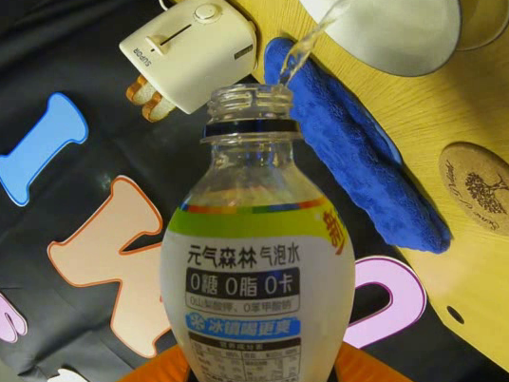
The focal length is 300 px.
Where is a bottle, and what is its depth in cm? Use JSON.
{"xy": [255, 245], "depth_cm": 7.1}
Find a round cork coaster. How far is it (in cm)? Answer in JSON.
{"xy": [480, 179], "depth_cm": 19.2}
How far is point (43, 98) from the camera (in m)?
0.516
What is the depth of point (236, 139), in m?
0.083
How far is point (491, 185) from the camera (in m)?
0.182
